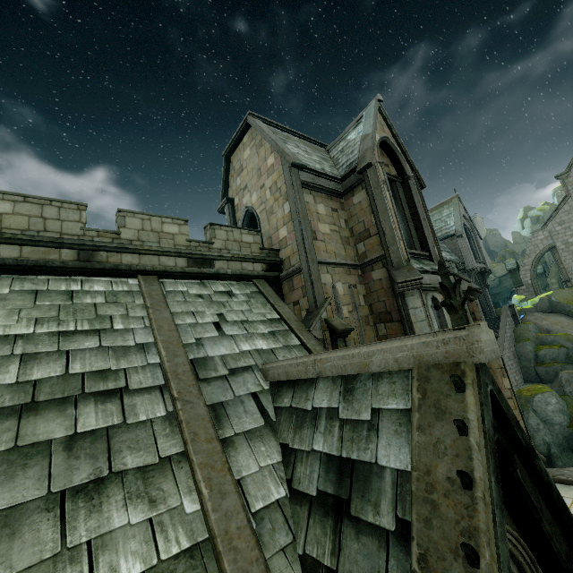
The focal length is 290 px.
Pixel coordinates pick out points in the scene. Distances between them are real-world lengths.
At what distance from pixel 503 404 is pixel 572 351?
3027 cm

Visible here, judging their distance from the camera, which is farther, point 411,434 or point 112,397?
point 112,397

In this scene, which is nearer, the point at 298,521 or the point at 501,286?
the point at 298,521

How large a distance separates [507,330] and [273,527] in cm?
3071

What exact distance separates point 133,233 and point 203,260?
236cm

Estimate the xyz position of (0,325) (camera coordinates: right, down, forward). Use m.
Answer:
(-5.93, 0.81, 5.94)

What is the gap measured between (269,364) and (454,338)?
4537mm

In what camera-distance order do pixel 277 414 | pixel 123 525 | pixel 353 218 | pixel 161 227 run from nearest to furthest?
1. pixel 123 525
2. pixel 277 414
3. pixel 161 227
4. pixel 353 218

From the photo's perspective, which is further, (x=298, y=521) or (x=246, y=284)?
(x=246, y=284)

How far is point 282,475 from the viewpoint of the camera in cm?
520

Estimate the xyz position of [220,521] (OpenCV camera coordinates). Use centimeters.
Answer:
(-96, 343, 418)

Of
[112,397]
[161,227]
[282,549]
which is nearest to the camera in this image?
[282,549]

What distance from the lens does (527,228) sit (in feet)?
165

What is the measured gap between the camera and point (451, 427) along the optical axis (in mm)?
3273

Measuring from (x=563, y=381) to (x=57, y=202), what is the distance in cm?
3099

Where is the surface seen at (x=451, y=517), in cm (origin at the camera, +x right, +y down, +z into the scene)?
(167, 234, 289)

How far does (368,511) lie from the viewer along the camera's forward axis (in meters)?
3.71

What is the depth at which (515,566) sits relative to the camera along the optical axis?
3.79 metres

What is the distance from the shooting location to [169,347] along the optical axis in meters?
6.80

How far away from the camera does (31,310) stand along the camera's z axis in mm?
6547

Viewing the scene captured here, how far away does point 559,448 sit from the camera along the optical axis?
60.4 ft

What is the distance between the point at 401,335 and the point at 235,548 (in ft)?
28.9

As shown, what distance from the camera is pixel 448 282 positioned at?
381 centimetres
